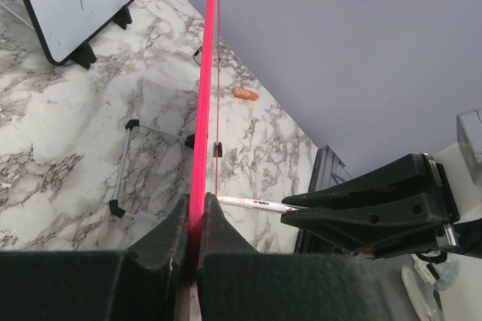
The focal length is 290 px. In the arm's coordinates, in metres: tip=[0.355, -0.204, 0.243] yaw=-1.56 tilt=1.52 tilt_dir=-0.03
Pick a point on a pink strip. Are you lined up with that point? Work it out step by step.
Pink strip: pixel (197, 173)
Spot straight below the gripper: (75, 289)
Offset right in the image: about -0.018 m (measured in the arm's xy plane; from this camera angle, the point appears right of the landing spot)
Offset up in the image: about -0.005 m (measured in the arm's xy plane; from this camera angle, the point appears above the landing spot)
Image right, in the arm's axes = (cos(yaw), sin(yaw)) = (cos(-1.56), sin(-1.56)) = (0.011, -1.000)
Image up, in the arm's axes = (-sin(yaw), cos(yaw)) = (1.000, 0.011)
Move = offset right * image right + offset up * image up = -0.018 * (0.011, -1.000) + (-0.005) * (1.000, 0.011) = (-0.005, 0.018) m
New position = tip + move = (0.355, -0.204) + (-0.005, 0.018) = (0.350, -0.186) m
Length of the move = sqrt((-0.005)^2 + 0.018^2) = 0.019 m
Lined up (within 0.02 m)? 0.019 < 0.02, so yes
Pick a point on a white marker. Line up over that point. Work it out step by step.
White marker: pixel (276, 206)
Spot straight below the gripper: (75, 289)
Offset right in the image: about 0.127 m
Offset up in the image: about 0.061 m
Image right, in the arm's axes = (cos(yaw), sin(yaw)) = (cos(-1.56), sin(-1.56)) = (0.011, -1.000)
Image up, in the arm's axes = (-sin(yaw), cos(yaw)) = (1.000, 0.011)
Move = offset right * image right + offset up * image up = 0.127 * (0.011, -1.000) + 0.061 * (1.000, 0.011) = (0.062, -0.126) m
New position = tip + move = (0.355, -0.204) + (0.062, -0.126) = (0.417, -0.330) m
Length of the move = sqrt(0.062^2 + (-0.126)^2) = 0.140 m
Lined up to begin with (within 0.02 m)? 0.140 >= 0.02, so no
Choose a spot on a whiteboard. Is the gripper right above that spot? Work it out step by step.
Whiteboard: pixel (67, 20)
Spot straight below the gripper: (75, 289)
Offset right in the image: about -0.112 m
Offset up in the image: about 0.309 m
Image right, in the arm's axes = (cos(yaw), sin(yaw)) = (cos(-1.56), sin(-1.56)) = (0.011, -1.000)
Image up, in the arm's axes = (-sin(yaw), cos(yaw)) = (1.000, 0.011)
Move = offset right * image right + offset up * image up = -0.112 * (0.011, -1.000) + 0.309 * (1.000, 0.011) = (0.308, 0.115) m
New position = tip + move = (0.355, -0.204) + (0.308, 0.115) = (0.663, -0.089) m
Length of the move = sqrt(0.308^2 + 0.115^2) = 0.329 m
Lined up (within 0.02 m)? 0.329 >= 0.02, so no
